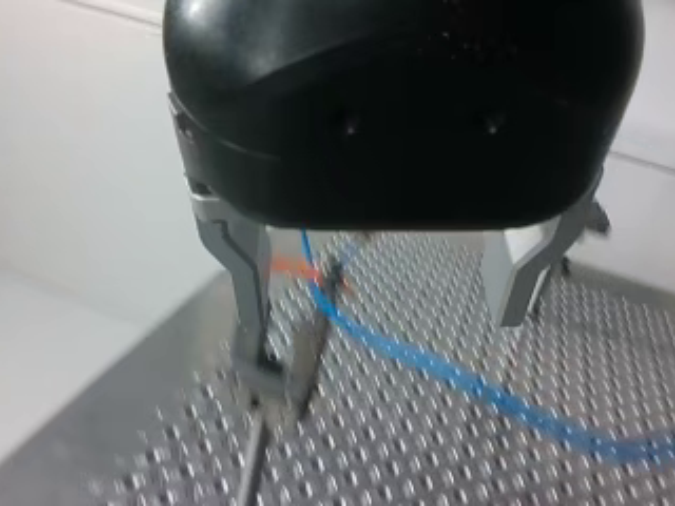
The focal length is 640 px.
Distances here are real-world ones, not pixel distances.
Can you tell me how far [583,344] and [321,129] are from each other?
519 mm

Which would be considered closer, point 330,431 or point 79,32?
point 330,431

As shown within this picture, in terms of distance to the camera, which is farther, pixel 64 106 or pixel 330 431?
pixel 64 106

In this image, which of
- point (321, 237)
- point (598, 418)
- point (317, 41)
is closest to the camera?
point (317, 41)

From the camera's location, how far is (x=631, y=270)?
1.142 metres

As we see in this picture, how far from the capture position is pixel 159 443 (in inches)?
13.70

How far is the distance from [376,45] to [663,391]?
1.715 feet

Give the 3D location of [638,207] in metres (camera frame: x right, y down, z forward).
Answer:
(0.509, -0.077, 1.101)

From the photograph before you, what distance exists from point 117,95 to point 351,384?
1113mm

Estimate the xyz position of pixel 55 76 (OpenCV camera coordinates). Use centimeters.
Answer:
(-60.2, -37.6, 137.6)

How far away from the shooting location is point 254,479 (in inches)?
9.81

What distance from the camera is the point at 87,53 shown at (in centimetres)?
133.1

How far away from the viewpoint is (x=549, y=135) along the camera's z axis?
85 millimetres

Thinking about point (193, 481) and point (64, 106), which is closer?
point (193, 481)

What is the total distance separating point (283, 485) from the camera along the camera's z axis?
341mm

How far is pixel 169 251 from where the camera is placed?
146.9cm

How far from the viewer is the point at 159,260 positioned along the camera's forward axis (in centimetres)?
148.6

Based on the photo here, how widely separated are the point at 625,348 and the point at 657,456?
0.141 metres

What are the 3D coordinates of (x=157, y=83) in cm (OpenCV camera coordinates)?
(-36.8, -34.6, 131.3)

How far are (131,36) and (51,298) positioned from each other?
70.1 centimetres

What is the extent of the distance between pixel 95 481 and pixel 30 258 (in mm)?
1443

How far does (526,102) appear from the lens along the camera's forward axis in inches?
3.19

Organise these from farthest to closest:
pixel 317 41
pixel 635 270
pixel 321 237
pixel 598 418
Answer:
pixel 635 270 > pixel 321 237 > pixel 598 418 > pixel 317 41
